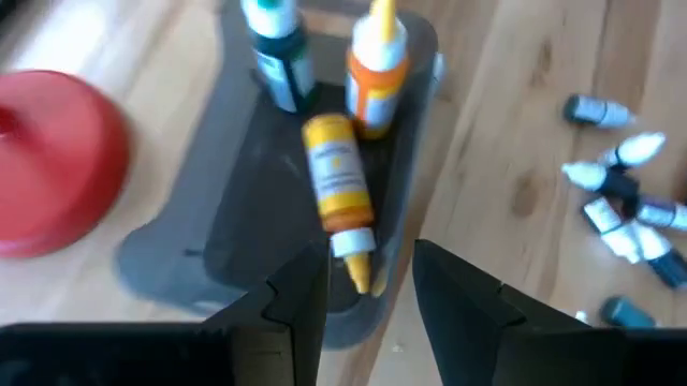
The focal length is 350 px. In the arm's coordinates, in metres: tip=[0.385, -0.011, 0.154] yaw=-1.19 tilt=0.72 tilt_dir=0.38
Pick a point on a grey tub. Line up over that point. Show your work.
Grey tub: pixel (215, 231)
Spot straight below the gripper: (360, 298)
Gap right in the image ≈ -0.108 m
Gap up in the image ≈ 0.048 m
Image right, in the arm's axes = (cos(yaw), sin(yaw)) = (cos(-1.19), sin(-1.19)) = (0.372, -0.928)
Image up, in the arm's axes = (-sin(yaw), cos(yaw)) = (0.928, 0.372)
Move = gap right · image right + gap up · image up = -0.108 · (0.372, -0.928) + 0.048 · (0.928, 0.372) = (0.004, 0.118) m
Goal = tip + move = (0.385, -0.011) + (0.004, 0.118) = (0.389, 0.107) m
Length of the move = √(0.004² + 0.118²) = 0.118 m
Lined up before moving (within 0.02 m)? 0.118 ≥ 0.02, so no
